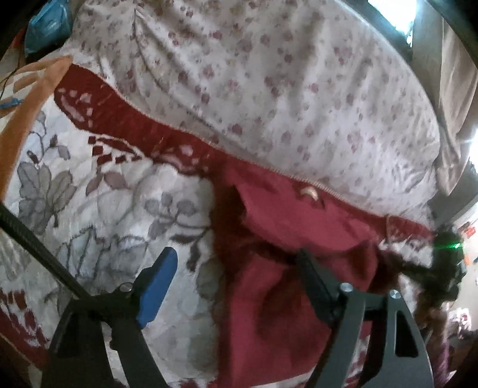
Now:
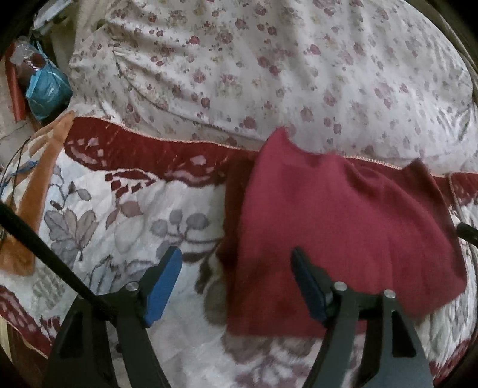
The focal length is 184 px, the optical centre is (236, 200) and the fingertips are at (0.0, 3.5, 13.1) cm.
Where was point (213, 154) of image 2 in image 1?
[197, 147]
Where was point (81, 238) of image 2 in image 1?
[55, 200]
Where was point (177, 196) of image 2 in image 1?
[168, 180]
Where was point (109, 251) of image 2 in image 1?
[91, 221]
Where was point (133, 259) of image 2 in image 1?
[127, 234]
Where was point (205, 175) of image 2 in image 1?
[191, 165]
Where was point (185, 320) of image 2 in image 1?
[178, 296]
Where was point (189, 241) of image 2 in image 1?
[179, 224]
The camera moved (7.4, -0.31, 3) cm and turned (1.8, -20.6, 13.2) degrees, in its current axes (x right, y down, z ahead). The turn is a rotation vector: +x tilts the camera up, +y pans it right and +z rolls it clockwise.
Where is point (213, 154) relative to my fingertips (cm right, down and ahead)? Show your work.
In image 1: (197, 147)
Lens distortion: small
Corrected for the turn = (197, 147) rotated by (-1.8, 20.6, -13.2) degrees = (253, 157)
Parallax in x = 253 - 213 = 40 px
Pixels from centre = 253 - 236 = 17 px
Depth = (focal length * move right - pixels from centre * move ahead) / parallax = (184 * 7.4 - 17 * 3) / 40 = (1361.6 - 51) / 40 = 1310.6 / 40 = 32.8 cm
Right of the camera ≈ -4.3 cm
Down from the camera ≈ -8.4 cm
From the fingertips = (right, down, depth) - fingertips = (-4.3, -8.4, 32.8) - (0.0, 3.5, 13.1) = (-4.3, -11.9, 19.7) cm
Would the fingertips close on that exact spot? no
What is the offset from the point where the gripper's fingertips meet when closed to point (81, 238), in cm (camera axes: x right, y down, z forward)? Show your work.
In image 1: (55, 200)
Lens distortion: noticeable, but triangulation still works here
Corrected for the turn = (55, 200) rotated by (-1.8, 20.6, -13.2) degrees = (158, 231)
Parallax in x = 158 - 81 = 77 px
Pixels from centre = 158 - 236 = -78 px
Depth = (focal length * move right - pixels from centre * move ahead) / parallax = (184 * 7.4 - (-78) * 3) / 77 = (1361.6 - (-234)) / 77 = 1595.6 / 77 = 20.7 cm
Right of the camera ≈ -24.3 cm
Down from the camera ≈ 5.9 cm
From the fingertips = (right, down, depth) - fingertips = (-24.3, 5.9, 20.7) - (0.0, 3.5, 13.1) = (-24.3, 2.4, 7.6) cm
Would the fingertips close on that exact spot? no
